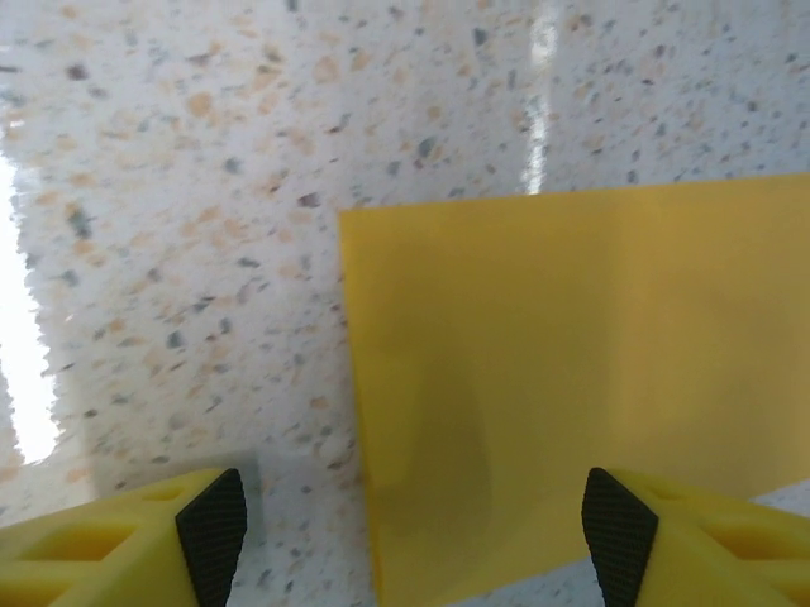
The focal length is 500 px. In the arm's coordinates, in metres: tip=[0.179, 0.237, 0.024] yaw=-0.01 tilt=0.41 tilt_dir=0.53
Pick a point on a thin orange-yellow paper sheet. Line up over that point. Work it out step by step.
Thin orange-yellow paper sheet: pixel (544, 338)
Where the gripper would land: (385, 446)
Offset right in the image ≈ 0.040 m
Offset up in the image ≈ 0.019 m
Image right, in the arm's axes = (cos(yaw), sin(yaw)) = (cos(-0.01), sin(-0.01)) = (1.000, -0.010)
Image up, in the arm's axes = (-sin(yaw), cos(yaw)) = (0.010, 1.000)
Move = offset right · image right + offset up · image up = 0.040 · (1.000, -0.010) + 0.019 · (0.010, 1.000) = (0.040, 0.019) m
Goal = tip + move = (0.179, 0.237) + (0.040, 0.019) = (0.219, 0.256) m
Distance to move = √(0.040² + 0.019²) = 0.044 m
Lined up before the move (within 0.02 m)? 0.044 ≥ 0.02, so no
